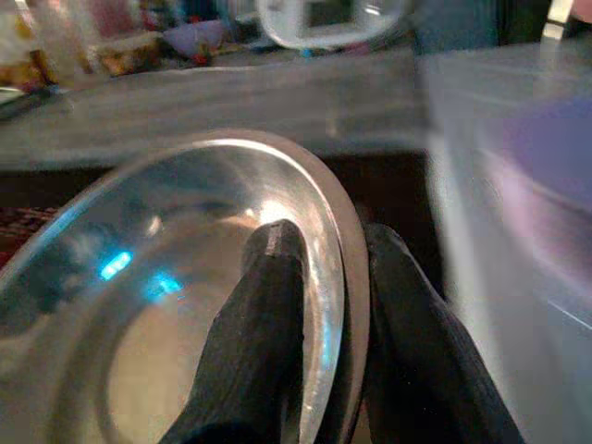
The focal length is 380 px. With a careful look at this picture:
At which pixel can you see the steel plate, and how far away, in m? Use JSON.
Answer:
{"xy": [177, 304], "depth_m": 0.154}

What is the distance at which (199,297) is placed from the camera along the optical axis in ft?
0.49

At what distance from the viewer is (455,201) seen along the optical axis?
0.767 feet

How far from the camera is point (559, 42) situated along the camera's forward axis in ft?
1.60

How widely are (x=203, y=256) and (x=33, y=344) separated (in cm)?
7.8

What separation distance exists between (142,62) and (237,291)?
2.906 feet

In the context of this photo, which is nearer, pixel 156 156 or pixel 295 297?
pixel 295 297

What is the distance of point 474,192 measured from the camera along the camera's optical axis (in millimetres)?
236

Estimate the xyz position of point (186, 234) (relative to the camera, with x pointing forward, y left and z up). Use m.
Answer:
(0.168, 0.050, -0.008)

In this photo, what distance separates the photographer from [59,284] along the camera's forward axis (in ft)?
0.55

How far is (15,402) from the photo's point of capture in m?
0.14

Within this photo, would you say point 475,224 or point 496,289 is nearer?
point 496,289

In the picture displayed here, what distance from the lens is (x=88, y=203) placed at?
0.16 metres

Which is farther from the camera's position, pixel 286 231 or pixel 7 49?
pixel 7 49

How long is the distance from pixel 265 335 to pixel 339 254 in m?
0.03

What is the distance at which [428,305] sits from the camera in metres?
0.07

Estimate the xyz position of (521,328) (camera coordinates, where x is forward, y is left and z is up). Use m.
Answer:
(0.149, -0.088, -0.045)

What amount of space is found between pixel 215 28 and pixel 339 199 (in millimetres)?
883
